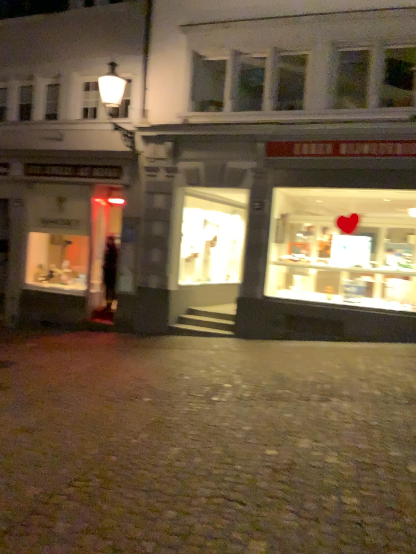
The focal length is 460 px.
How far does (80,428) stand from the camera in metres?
3.95

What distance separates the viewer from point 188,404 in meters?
4.45

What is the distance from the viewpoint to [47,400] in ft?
15.3

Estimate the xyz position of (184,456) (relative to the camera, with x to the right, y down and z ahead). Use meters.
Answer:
(-0.16, 1.33, 3.31)

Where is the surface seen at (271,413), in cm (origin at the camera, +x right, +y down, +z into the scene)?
(58, 130, 423)

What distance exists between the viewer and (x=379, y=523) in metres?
2.38

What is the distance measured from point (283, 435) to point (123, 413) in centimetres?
149

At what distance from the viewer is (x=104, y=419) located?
4133 mm

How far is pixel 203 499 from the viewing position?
2.69m

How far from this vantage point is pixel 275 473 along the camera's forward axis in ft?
9.88

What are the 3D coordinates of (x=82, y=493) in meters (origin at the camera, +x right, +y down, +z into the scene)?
(-0.76, 1.35, 2.81)

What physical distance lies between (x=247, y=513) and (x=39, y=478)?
142 cm

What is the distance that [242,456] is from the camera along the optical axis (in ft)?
10.8

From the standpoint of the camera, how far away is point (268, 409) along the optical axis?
4.34 m
